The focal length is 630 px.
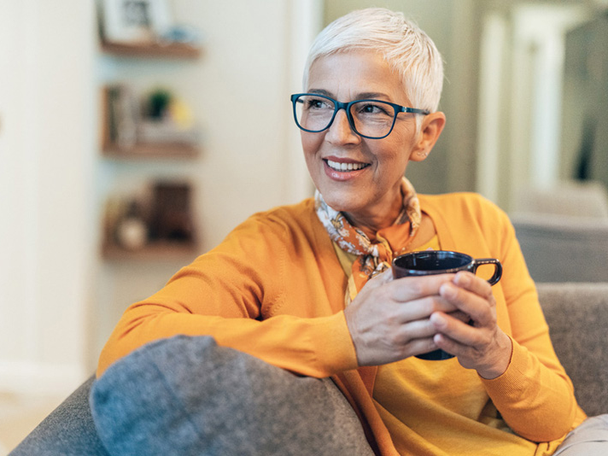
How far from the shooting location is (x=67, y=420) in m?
0.89

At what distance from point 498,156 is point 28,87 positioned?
9.50 feet

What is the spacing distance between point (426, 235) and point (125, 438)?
0.70 meters

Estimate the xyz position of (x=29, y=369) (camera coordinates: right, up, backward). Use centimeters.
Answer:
(-131, -67, -298)

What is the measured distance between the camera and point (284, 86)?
326cm

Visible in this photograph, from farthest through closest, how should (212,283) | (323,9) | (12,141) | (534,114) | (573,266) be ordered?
(534,114) > (323,9) > (12,141) > (573,266) > (212,283)

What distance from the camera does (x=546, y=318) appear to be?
137cm

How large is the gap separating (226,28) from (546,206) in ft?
6.33

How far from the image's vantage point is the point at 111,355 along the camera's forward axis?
85 centimetres

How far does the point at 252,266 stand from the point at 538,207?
275cm

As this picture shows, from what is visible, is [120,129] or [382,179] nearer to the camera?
[382,179]

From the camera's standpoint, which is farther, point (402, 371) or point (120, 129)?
point (120, 129)

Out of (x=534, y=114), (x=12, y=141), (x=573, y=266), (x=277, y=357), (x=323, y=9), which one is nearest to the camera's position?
(x=277, y=357)

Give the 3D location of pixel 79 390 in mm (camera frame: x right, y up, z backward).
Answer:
(-361, -262, -1008)

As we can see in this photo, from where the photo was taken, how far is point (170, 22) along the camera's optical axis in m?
3.17

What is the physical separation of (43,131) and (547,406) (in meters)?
2.54

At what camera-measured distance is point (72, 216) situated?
9.64 ft

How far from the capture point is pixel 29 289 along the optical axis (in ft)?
9.72

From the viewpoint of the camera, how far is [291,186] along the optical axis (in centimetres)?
332

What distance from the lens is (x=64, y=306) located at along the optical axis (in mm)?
2981

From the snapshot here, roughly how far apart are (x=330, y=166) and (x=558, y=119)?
3.75 m

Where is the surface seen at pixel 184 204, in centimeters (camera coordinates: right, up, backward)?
(-62, 12, -325)

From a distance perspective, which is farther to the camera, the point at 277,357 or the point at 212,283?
the point at 212,283
